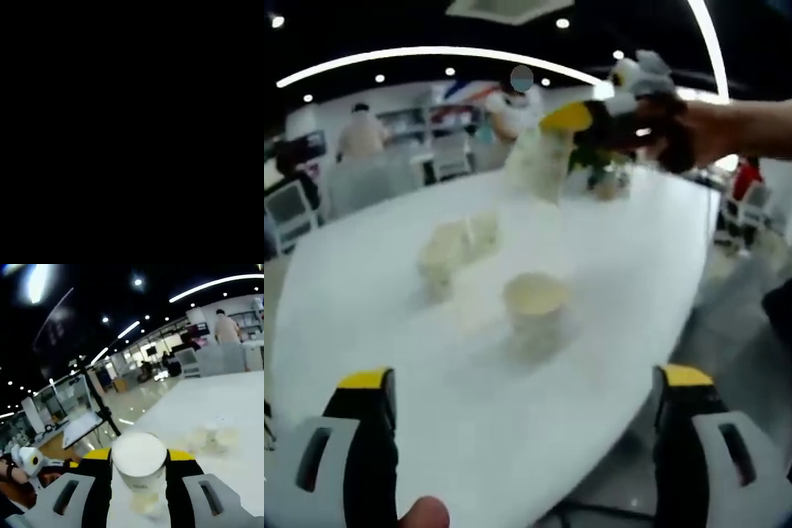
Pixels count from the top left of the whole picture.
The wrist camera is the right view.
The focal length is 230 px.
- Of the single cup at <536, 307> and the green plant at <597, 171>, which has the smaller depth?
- the single cup
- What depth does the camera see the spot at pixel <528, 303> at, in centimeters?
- 24.7 cm
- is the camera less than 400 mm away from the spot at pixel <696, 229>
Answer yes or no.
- no
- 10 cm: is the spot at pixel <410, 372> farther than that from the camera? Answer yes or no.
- yes
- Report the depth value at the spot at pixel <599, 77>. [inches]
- 161.6 in
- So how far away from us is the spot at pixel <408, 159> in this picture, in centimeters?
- 99.0 cm
